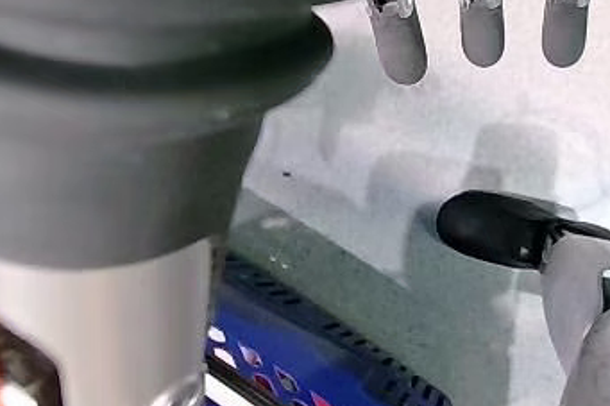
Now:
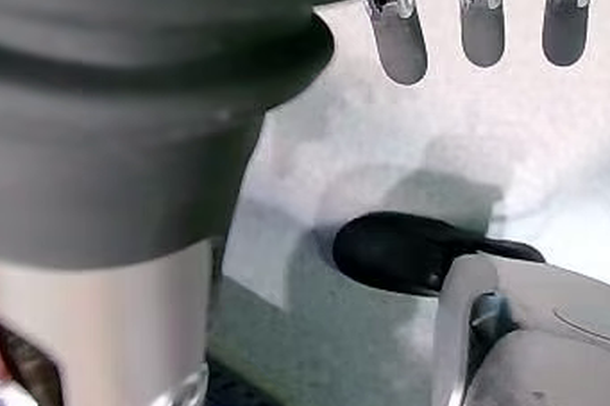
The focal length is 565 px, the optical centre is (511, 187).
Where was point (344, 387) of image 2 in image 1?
[448, 347]
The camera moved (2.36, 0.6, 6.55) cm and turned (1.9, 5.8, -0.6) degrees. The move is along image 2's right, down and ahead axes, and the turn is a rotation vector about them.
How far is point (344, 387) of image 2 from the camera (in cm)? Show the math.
In image 1: (448, 347)
Lens distortion: small
Without the rotation = (448, 347) rotated by (-1.9, -5.8, 0.6) degrees = (386, 369)
Parallax in x = 386 − 344 = 42 px
Pixels from centre = 386 − 511 = -125 px
Depth = (focal length × move right − pixels from centre × move ahead) ÷ parallax = (565 × 2.36 − (-125) × 6.55) ÷ 42 = (1333.4 − (-818.75)) ÷ 42 = 2152.15 ÷ 42 = 51.2 cm
